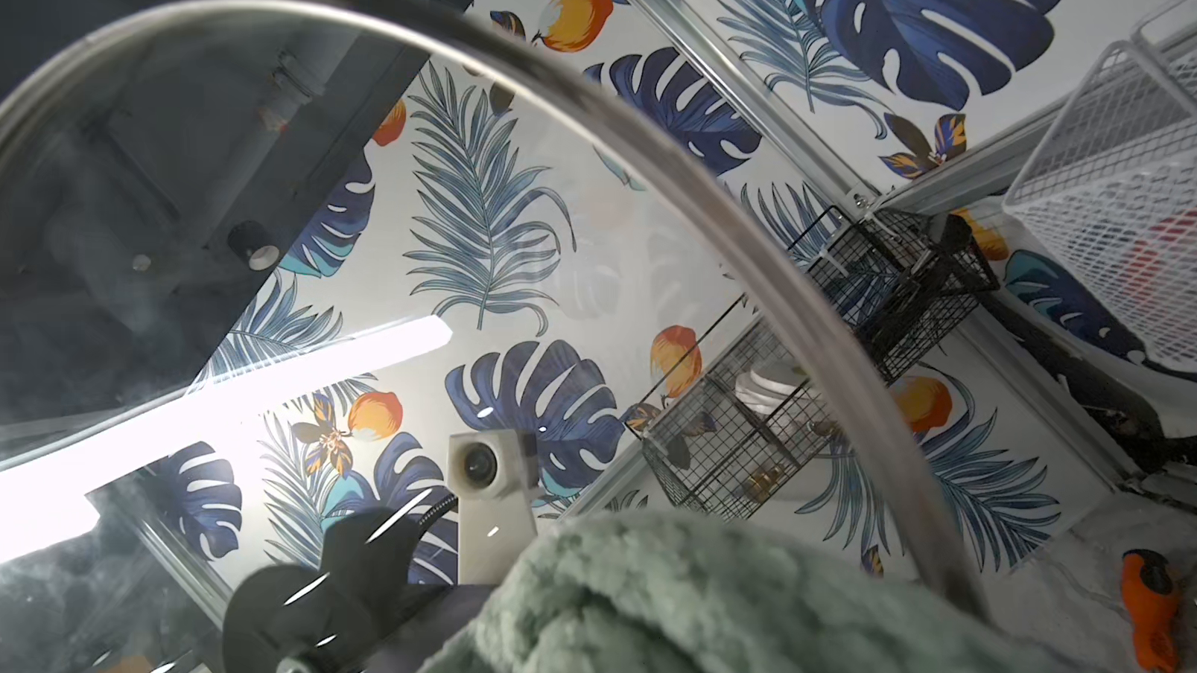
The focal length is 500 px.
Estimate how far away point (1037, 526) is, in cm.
60.9
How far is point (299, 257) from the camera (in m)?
0.656
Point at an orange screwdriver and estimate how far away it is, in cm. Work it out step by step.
Position in the image: (1148, 589)
Edge pixels: (1151, 550), (1151, 671)
Span in the image = 671 - 550 = 121 px
True span ≈ 11.3 cm
Depth = focal length × true span / span in the image = 500 × 11.3 / 121 = 46.7 cm
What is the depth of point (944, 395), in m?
0.633
